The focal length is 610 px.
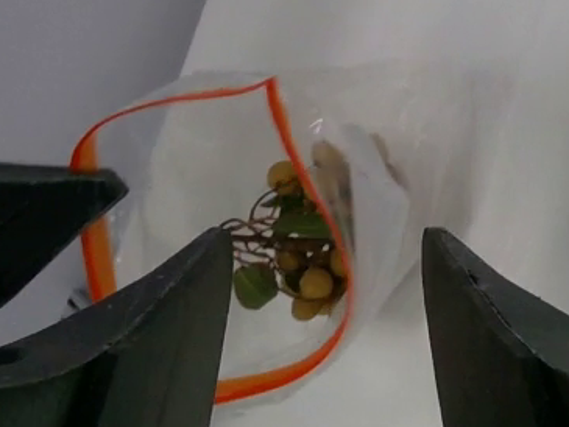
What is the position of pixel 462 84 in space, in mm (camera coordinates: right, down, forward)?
(137, -99, 455)

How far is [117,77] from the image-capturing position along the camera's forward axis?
32.28 inches

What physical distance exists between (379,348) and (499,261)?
0.394 feet

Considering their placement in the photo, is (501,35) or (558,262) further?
(501,35)

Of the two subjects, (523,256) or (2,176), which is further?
(523,256)

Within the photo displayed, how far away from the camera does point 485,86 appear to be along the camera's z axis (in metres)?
0.44

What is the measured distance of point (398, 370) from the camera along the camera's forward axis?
457mm

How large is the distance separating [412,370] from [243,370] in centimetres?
18.8

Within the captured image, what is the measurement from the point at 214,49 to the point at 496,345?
2.280 feet

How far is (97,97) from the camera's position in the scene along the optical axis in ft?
2.67

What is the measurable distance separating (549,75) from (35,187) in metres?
0.33

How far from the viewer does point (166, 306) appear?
9.7 cm

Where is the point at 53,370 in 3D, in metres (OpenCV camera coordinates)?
(-0.024, 0.017, 0.069)

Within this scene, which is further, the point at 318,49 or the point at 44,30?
the point at 44,30

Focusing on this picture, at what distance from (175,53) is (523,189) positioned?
23.17 inches

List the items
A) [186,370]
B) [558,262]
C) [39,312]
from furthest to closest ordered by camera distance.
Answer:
[39,312] > [558,262] > [186,370]

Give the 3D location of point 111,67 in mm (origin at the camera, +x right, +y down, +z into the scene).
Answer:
(-227, -193, 812)

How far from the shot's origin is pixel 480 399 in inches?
3.58

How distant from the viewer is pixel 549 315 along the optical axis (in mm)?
90

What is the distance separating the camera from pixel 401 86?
19.72 inches

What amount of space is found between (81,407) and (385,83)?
1.583 ft

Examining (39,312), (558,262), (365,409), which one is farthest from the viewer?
(39,312)

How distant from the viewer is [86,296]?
85.0 cm
